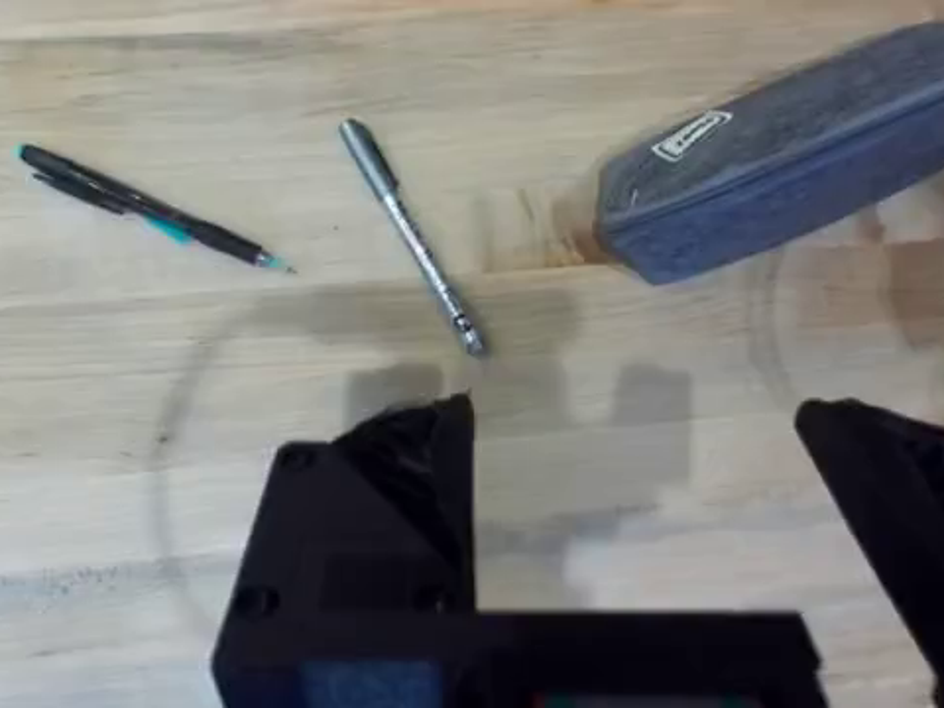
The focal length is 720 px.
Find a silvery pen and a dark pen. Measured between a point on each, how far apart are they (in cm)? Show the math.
Silvery pen: pixel (413, 235), depth ≈ 38.6 cm
Dark pen: pixel (148, 203), depth ≈ 37.3 cm
Difference across the image ≈ 13.8 cm
Depth difference = 38.6 − 37.3 = 1.3 cm
Total distance = √(difference across the image² + depth difference²) = √(13.8² + 1.3²) = 13.9 cm
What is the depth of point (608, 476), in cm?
40.4
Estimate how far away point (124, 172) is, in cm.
37.7
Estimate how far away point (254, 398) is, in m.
0.38
